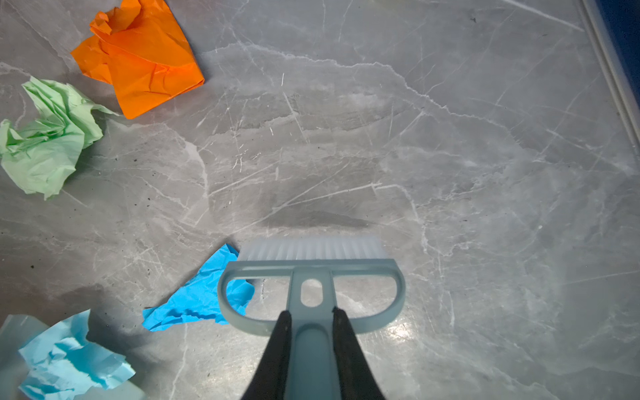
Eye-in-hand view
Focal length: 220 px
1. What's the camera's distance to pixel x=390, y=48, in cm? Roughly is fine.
Roughly 21 cm
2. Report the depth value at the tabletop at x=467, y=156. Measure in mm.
Roughly 198 mm
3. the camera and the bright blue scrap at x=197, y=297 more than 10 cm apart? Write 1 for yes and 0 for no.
1
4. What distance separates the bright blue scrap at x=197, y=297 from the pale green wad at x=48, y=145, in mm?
Roughly 174 mm
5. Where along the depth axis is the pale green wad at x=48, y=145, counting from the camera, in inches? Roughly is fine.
Roughly 7 in
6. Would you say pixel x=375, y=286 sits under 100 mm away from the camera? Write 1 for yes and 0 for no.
0
